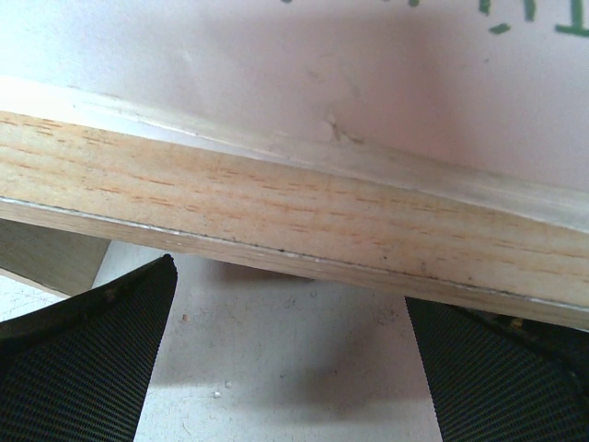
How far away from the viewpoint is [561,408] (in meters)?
0.064

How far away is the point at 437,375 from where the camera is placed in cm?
11.7

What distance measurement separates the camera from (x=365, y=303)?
0.176m

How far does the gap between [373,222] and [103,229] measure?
45 millimetres

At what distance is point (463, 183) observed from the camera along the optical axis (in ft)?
0.172

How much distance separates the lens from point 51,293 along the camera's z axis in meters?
0.158

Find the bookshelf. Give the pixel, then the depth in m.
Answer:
[294, 212], 0.057 m

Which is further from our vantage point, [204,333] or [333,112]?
[204,333]

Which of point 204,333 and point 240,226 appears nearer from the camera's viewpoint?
point 240,226

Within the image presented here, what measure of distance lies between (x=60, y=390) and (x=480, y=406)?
0.098 metres

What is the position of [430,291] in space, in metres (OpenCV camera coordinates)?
(0.021, 0.010, 0.057)

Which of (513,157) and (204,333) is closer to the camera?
(513,157)

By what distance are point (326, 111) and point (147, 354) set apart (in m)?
0.106

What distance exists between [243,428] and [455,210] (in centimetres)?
14.0

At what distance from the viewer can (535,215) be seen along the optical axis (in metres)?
0.054

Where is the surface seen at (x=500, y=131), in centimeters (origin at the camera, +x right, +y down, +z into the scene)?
(2.9, -1.3, 5.1)

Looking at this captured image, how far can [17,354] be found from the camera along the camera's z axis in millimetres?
64

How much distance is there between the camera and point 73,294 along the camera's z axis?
16.2cm
